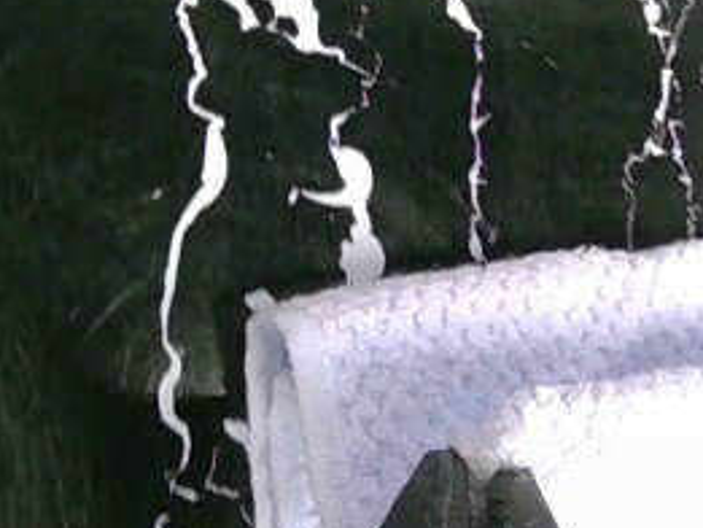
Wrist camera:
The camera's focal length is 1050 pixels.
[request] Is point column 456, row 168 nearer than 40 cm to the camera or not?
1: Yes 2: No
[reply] 1
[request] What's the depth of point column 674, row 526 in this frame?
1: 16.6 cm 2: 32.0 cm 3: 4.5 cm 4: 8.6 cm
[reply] 1
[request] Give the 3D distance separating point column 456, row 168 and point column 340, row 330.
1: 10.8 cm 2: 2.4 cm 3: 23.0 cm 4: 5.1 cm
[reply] 4
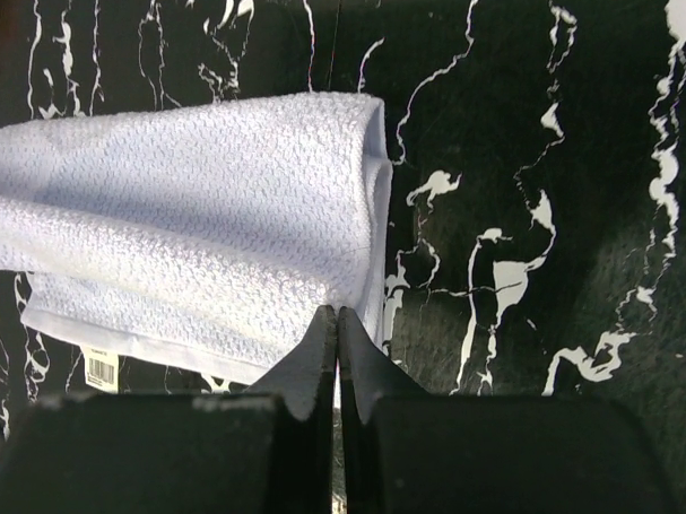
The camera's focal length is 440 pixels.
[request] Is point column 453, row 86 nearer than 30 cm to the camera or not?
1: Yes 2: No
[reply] 1
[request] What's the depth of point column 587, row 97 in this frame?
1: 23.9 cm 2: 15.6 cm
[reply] 2
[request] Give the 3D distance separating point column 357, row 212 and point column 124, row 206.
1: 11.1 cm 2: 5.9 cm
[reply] 1
